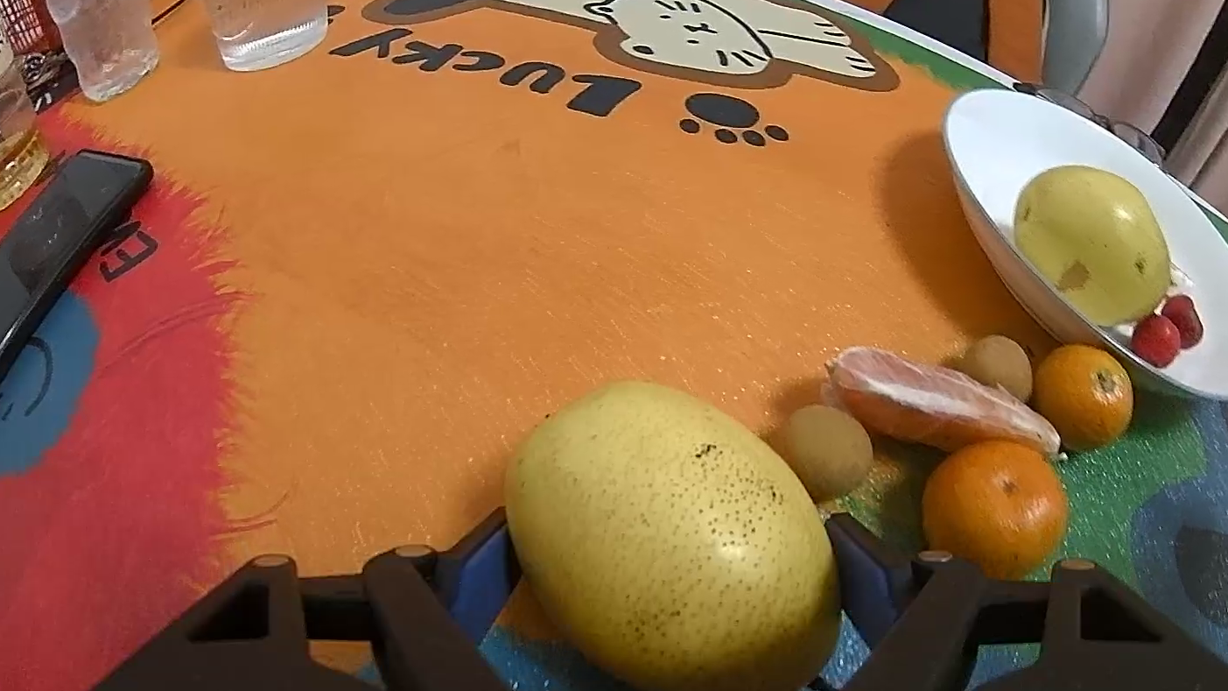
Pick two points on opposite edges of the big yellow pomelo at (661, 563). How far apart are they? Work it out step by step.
Real size ≈ 5.5 cm
Opposite edges: (569, 639), (784, 463)
Size in the image = sqrt((784 - 569)^2 + (639 - 463)^2) = 278 px
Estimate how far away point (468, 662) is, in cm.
6.9
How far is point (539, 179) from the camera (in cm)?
25.5
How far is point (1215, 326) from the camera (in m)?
0.25
